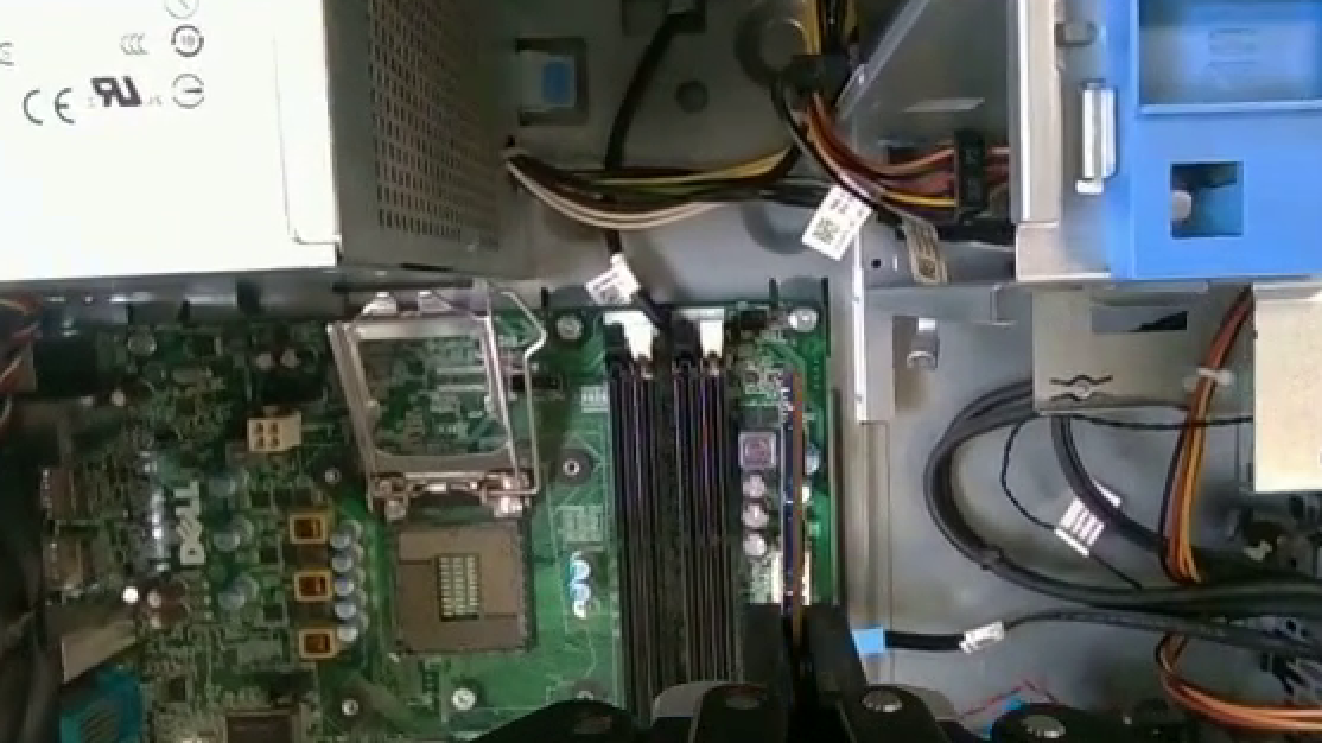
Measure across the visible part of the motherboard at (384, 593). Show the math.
True span ≈ 22.6 cm
Opposite edges: (124, 612), (834, 563)
Span in pixels = √((834 - 124)² + (612 - 563)²) = 712 px
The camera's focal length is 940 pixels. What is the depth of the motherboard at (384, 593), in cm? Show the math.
Depth = focal length × true span / span in pixels = 940 × 22.6 / 712 = 29.8 cm
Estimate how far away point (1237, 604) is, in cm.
27.1
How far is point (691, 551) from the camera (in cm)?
29.1
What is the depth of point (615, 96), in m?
0.293
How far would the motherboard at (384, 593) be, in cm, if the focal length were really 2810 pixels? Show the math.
Depth = focal length × true span / span in pixels = 2810 × 22.6 / 712 = 89.2 cm
